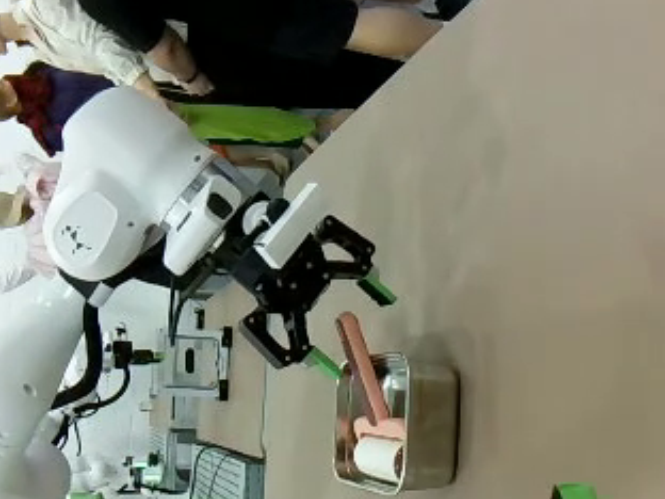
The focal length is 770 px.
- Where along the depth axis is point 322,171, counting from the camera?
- 114.9 cm
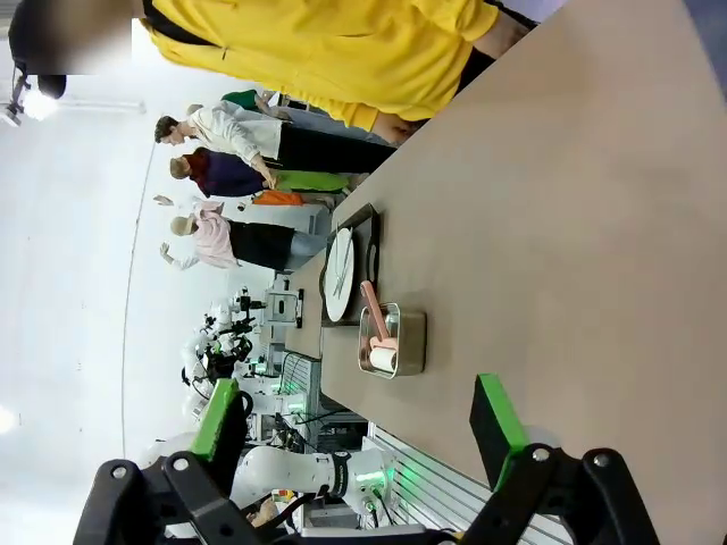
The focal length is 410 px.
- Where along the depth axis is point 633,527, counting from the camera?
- 6.7 cm
